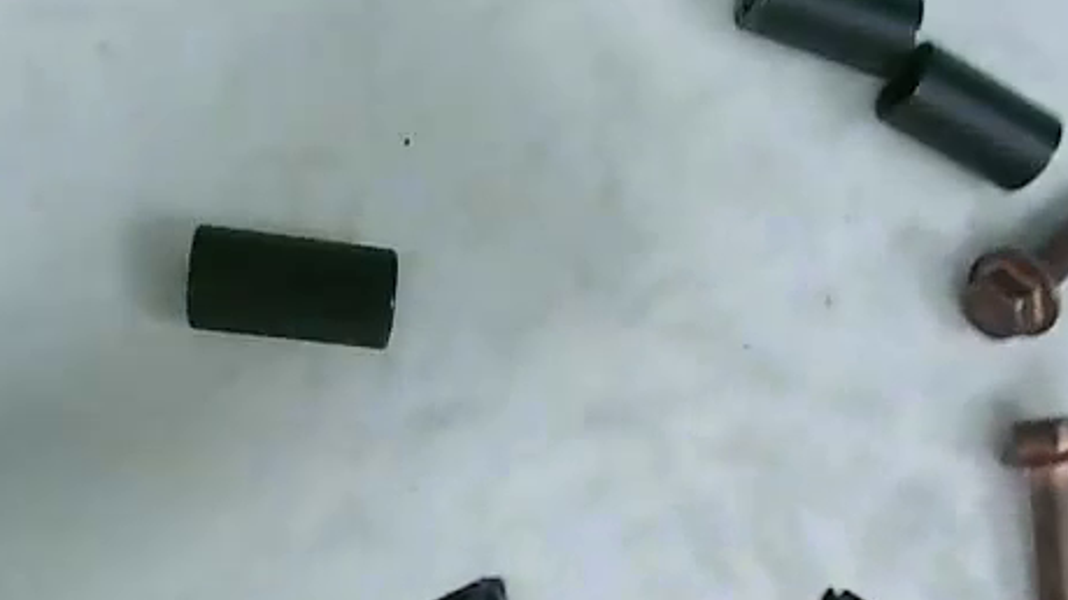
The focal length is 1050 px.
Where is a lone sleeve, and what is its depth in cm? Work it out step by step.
Pixel: (292, 287)
Opposite edges: (187, 275), (395, 299)
Size in the image = sqrt((395 - 187)**2 + (299 - 275)**2) = 209 px
Real size ~ 3.3 cm
Distance = focal length * real size / size in the image = 1050 * 3.3 / 209 = 16.6 cm
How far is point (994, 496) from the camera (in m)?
0.221
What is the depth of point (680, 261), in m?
0.204
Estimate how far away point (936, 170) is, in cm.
22.1
